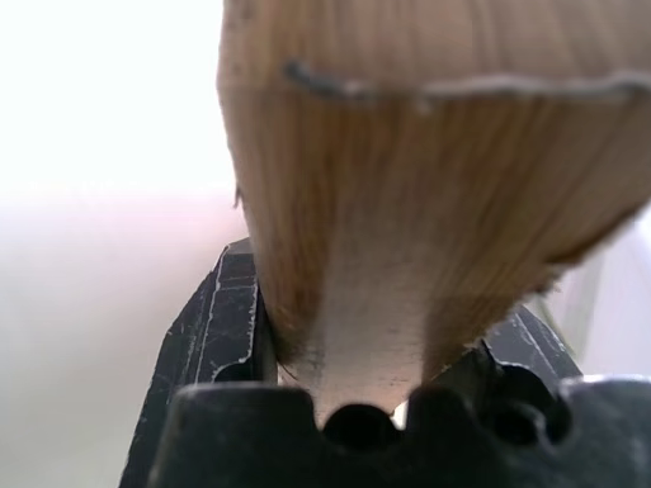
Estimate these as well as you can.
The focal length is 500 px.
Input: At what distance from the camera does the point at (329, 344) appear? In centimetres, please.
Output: 6.8 cm
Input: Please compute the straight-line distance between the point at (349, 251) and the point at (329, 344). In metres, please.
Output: 0.015 m
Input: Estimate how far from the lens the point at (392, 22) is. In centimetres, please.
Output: 4.4 cm
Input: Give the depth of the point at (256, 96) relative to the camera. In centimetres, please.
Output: 4.7 cm
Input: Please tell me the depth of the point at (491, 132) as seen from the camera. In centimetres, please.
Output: 4.6 cm
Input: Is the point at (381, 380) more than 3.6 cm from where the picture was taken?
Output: yes
